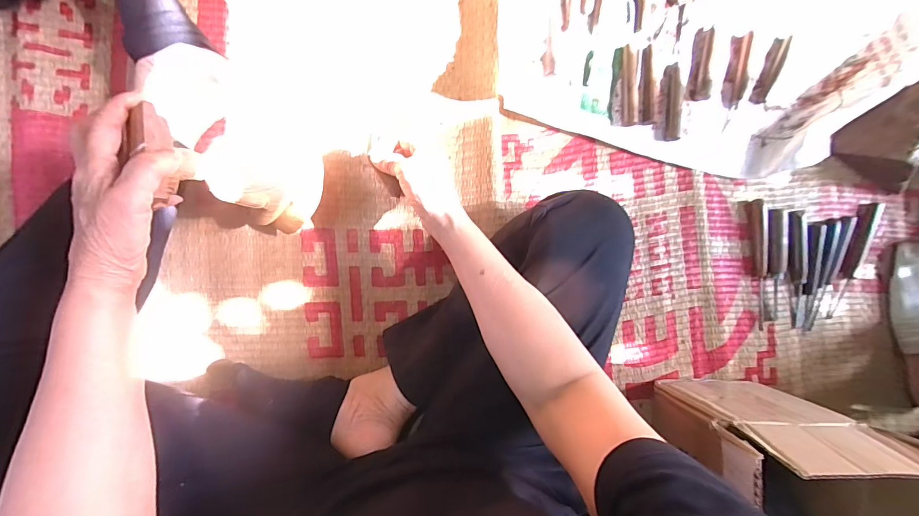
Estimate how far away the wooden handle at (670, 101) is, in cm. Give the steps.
Endpoints: (671, 64), (671, 141)
Physical span ≈ 10.7 cm
Span in the image = 141 - 64 = 77 px
Focal length ≈ 390 px
Distance from the camera = focal length × physical span / span in the image = 390 × 10.7 / 77 = 54.2 cm
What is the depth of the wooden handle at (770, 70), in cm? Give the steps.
Endpoints: (784, 38), (757, 104)
Physical span ≈ 9.8 cm
Span in the image = √((784 - 757)² + (104 - 38)²) = 71 px
Distance from the camera = focal length × physical span / span in the image = 390 × 9.8 / 71 = 53.8 cm
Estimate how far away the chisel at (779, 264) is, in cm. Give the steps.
Endpoints: (777, 208), (777, 317)
Physical span ≈ 15.7 cm
Span in the image = 317 - 208 = 109 px
Distance from the camera = focal length × physical span / span in the image = 390 × 15.7 / 109 = 56.2 cm
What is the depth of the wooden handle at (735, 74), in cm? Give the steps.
Endpoints: (744, 34), (730, 108)
Physical span ≈ 10.5 cm
Span in the image = √((744 - 730)² + (108 - 34)²) = 75 px
Distance from the camera = focal length × physical span / span in the image = 390 × 10.5 / 75 = 54.6 cm
